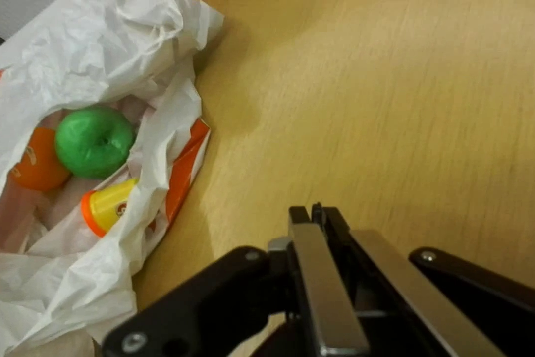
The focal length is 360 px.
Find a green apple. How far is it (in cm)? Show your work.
Position in the image: (95, 144)
Opposite edges: (66, 168), (121, 113)
Size in the image = √((121 - 66)² + (168 - 113)²) = 78 px
Actual size ≈ 8.1 cm
Depth = focal length · actual size / size in the image = 360 · 8.1 / 78 = 37.4 cm
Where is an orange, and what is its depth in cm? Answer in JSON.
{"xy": [40, 161], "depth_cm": 41.8}
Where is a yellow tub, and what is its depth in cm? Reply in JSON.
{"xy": [114, 203], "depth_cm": 34.9}
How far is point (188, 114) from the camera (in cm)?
37.1
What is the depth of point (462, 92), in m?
0.273
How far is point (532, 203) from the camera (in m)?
0.227
